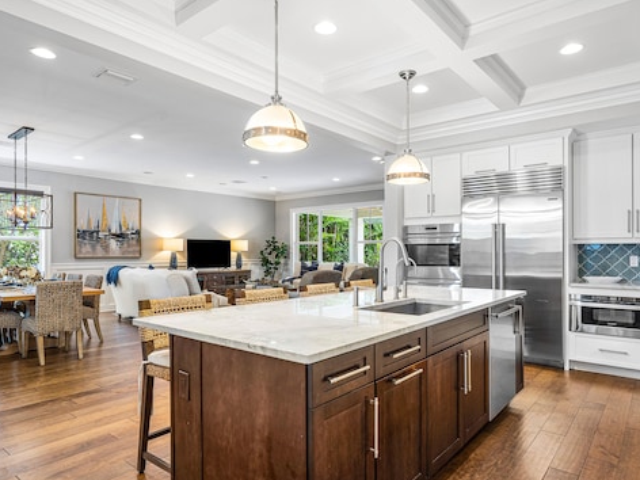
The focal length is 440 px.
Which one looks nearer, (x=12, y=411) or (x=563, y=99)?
(x=12, y=411)

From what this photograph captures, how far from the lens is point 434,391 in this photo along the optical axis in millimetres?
2073

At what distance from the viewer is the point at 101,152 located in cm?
674

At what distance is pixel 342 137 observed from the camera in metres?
4.65

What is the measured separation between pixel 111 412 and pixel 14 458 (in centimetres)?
74

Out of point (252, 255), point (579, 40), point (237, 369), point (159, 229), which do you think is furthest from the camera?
point (252, 255)

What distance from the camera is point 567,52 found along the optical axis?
3410 millimetres

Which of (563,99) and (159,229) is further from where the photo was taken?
(159,229)

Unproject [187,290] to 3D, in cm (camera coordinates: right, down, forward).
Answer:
(-205, 80, 695)

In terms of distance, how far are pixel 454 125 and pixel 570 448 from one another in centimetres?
338

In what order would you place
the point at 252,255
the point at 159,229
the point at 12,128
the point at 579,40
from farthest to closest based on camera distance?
the point at 252,255 > the point at 159,229 > the point at 12,128 > the point at 579,40

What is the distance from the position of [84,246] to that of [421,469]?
25.7 ft

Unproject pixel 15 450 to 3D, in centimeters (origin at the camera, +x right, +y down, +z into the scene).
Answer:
(-180, 125, 264)

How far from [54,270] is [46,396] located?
4.81 metres

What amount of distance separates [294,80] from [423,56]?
113cm

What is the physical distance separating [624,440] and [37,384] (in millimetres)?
4628

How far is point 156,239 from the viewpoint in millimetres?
9277

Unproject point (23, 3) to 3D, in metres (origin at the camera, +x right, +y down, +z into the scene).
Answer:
(-1.53, -1.22, 2.41)

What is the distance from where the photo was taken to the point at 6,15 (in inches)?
94.8

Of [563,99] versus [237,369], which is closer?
[237,369]

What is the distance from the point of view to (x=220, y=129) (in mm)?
5464

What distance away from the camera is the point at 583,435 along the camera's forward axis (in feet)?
8.76

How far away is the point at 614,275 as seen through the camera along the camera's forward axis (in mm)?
4422
